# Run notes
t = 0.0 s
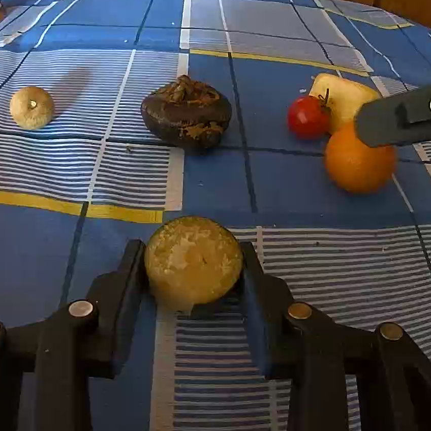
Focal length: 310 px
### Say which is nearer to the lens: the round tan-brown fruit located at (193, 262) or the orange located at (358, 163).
It's the round tan-brown fruit.

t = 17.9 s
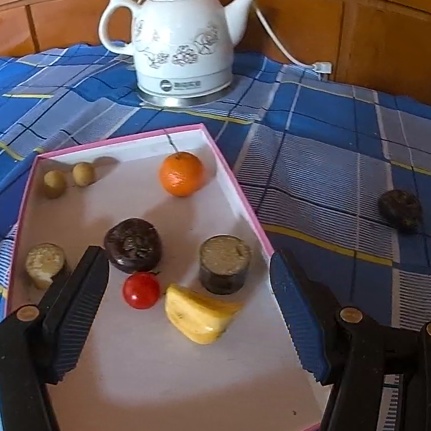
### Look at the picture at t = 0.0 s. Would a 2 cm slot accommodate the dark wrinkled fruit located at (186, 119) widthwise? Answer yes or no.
no

